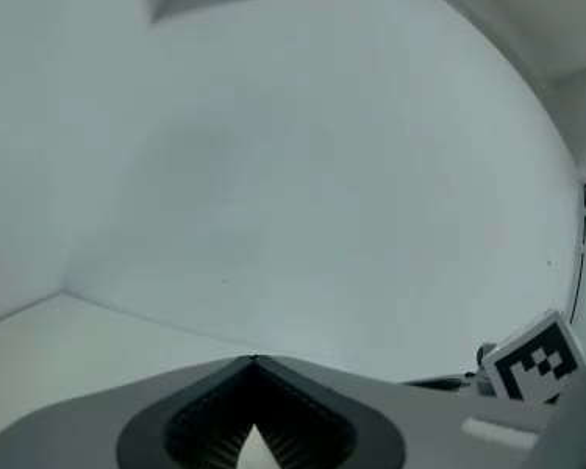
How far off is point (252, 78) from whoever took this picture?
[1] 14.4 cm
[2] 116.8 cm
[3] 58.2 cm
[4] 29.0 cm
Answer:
3
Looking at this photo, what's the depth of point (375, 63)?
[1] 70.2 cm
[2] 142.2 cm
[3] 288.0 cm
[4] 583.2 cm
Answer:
1
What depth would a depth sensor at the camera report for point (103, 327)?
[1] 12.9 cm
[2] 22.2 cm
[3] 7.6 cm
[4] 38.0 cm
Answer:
4
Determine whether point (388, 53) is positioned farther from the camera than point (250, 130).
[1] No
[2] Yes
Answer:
2
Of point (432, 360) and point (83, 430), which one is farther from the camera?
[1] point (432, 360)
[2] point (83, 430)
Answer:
1
